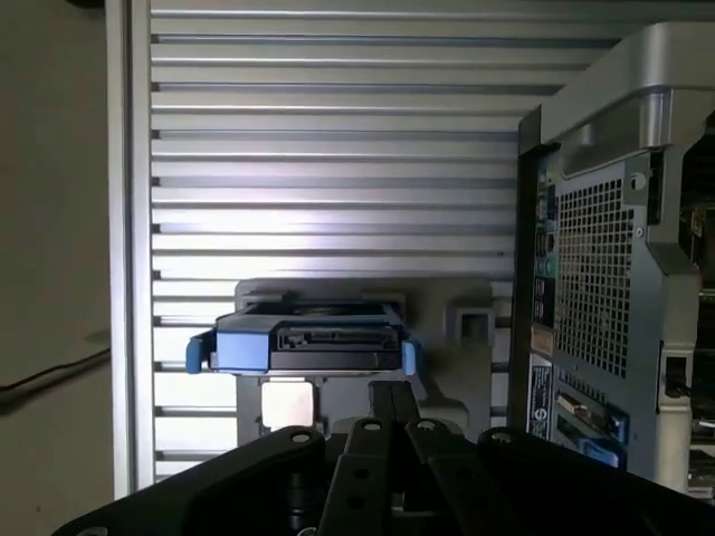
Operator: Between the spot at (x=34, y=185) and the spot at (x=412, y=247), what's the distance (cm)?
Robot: 121.7 cm
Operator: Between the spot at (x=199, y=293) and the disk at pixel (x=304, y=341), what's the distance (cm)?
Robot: 18.9 cm
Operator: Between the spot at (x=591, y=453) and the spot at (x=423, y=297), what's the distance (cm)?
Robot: 16.7 cm
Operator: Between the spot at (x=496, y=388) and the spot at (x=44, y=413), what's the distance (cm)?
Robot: 128.6 cm
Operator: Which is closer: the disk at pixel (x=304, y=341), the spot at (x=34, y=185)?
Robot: the disk at pixel (x=304, y=341)
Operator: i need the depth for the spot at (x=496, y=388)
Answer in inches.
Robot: 15.1 in
